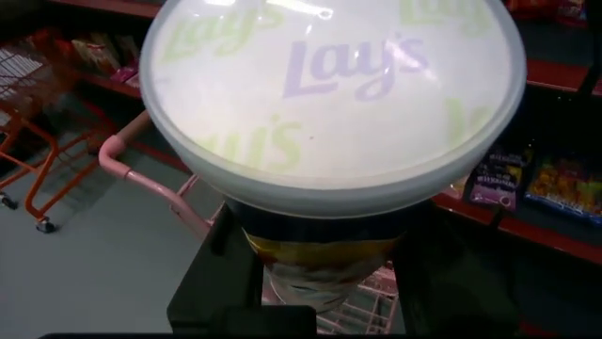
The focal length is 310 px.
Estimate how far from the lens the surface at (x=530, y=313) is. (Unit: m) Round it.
1.0 meters
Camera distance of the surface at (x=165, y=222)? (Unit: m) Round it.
1.5 meters
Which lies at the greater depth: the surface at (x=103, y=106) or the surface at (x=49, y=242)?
the surface at (x=103, y=106)
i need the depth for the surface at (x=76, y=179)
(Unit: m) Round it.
1.6 meters
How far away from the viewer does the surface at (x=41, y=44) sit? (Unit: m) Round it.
1.5 meters
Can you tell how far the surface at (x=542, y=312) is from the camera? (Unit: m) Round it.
1.0 meters
